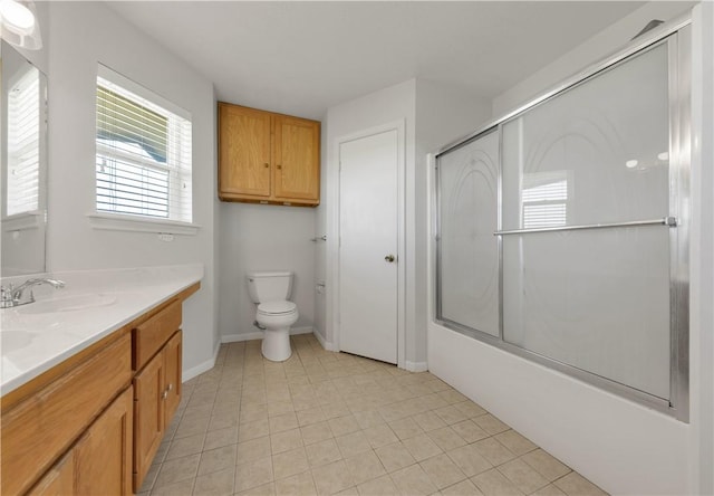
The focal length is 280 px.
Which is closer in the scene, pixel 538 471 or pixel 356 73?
pixel 538 471

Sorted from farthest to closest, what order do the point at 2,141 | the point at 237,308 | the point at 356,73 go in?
the point at 237,308
the point at 356,73
the point at 2,141

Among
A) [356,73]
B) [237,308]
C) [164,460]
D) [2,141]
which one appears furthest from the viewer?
[237,308]

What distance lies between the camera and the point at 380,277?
2422 mm

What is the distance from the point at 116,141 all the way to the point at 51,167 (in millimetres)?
366

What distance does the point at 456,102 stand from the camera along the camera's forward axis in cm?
242

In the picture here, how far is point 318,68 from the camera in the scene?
2117mm

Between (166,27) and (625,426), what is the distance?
3.10m

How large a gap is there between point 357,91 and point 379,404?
248cm

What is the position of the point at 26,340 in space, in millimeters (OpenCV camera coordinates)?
(-824, 229, 687)

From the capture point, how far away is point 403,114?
231 centimetres

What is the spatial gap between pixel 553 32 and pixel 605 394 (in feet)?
6.97

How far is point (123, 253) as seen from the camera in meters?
1.64

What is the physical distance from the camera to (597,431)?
1174mm

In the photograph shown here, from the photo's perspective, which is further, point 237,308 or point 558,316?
point 237,308

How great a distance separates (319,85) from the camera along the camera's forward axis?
7.66 ft

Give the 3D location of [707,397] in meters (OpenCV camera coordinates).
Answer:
(1.14, 0.48, 0.89)

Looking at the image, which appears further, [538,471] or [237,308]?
[237,308]

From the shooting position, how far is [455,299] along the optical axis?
2092 millimetres

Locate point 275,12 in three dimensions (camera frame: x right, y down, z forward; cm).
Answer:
(-48, -136, 160)

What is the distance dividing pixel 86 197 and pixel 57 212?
14 centimetres

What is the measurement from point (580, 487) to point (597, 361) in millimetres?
531

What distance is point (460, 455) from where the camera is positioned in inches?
53.3
